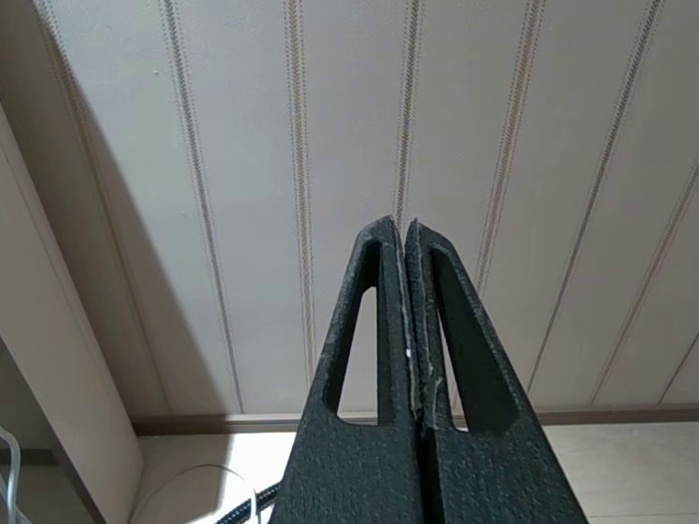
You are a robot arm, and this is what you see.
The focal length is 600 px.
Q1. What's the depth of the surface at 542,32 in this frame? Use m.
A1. Approx. 0.555m.

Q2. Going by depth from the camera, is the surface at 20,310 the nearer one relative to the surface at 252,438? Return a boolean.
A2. True

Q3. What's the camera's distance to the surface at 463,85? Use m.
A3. Approx. 0.595m.

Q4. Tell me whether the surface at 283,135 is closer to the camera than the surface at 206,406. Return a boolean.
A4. True

